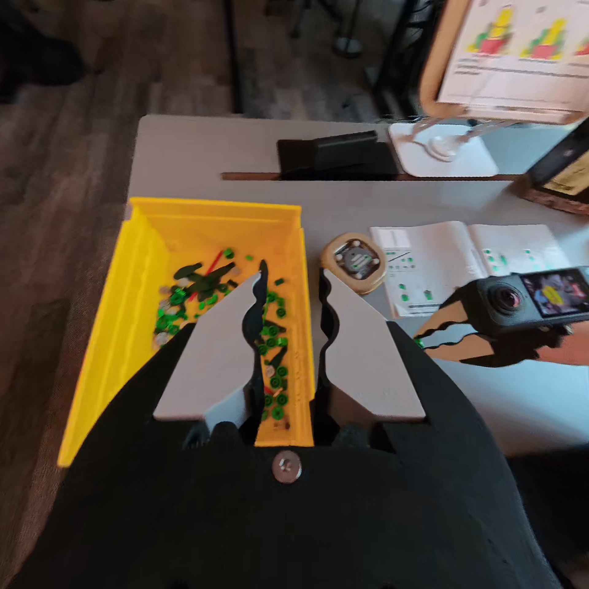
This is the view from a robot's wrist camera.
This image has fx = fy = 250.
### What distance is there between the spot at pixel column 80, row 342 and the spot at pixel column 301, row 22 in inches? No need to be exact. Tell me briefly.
Straight line: 115 in.

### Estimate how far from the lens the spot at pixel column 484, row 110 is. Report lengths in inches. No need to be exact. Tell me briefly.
15 in or so.

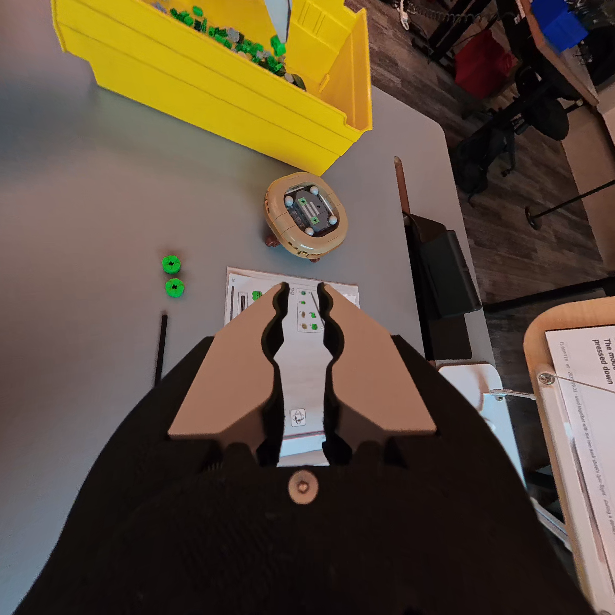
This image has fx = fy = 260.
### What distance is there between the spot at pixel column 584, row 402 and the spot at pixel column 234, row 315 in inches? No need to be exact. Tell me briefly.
Straight line: 14 in.

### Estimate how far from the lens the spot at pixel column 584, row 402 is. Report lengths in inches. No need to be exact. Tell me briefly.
10 in or so.

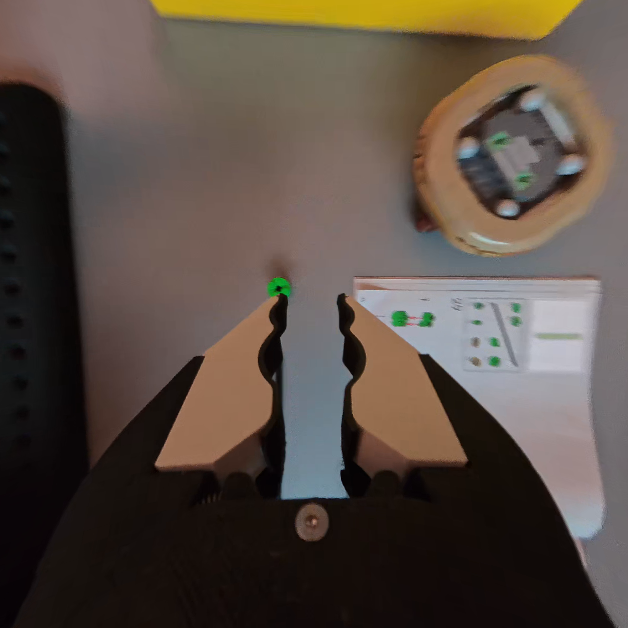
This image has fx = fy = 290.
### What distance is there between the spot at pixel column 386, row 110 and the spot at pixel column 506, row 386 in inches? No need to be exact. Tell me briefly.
Straight line: 9 in.

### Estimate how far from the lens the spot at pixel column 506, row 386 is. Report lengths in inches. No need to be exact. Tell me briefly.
8 in or so.

